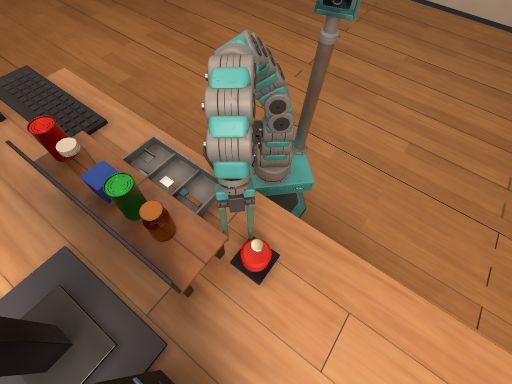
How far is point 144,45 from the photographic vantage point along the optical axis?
2480 mm

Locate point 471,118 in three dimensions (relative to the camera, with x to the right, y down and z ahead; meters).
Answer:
(1.770, -0.604, 2.134)

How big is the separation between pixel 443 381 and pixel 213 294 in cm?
52.0

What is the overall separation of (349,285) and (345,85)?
210.1 centimetres

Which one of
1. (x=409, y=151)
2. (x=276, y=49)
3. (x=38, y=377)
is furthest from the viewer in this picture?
(x=276, y=49)

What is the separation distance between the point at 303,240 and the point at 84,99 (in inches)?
36.19

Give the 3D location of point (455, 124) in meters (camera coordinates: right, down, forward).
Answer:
(1.602, -0.542, 2.087)

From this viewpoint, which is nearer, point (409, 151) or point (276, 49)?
point (409, 151)

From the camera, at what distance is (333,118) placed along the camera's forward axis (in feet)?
6.760

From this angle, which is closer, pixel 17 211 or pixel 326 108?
pixel 17 211

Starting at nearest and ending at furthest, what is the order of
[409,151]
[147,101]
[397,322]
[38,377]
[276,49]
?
1. [38,377]
2. [397,322]
3. [409,151]
4. [147,101]
5. [276,49]

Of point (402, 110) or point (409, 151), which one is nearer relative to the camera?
point (409, 151)

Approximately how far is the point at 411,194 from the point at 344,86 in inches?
44.56

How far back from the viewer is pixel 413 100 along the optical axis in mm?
2224

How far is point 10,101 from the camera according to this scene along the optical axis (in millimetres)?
898

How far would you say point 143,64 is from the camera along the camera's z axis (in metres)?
2.322

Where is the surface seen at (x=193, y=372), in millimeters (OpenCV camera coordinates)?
(-128, 370, 532)

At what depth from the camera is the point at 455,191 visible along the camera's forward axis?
1.737m

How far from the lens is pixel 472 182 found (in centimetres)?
178.4

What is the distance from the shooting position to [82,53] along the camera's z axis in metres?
2.368

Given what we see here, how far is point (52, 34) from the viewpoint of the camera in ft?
8.232

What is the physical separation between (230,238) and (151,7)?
326.5 centimetres

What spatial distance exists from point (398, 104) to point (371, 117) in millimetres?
321
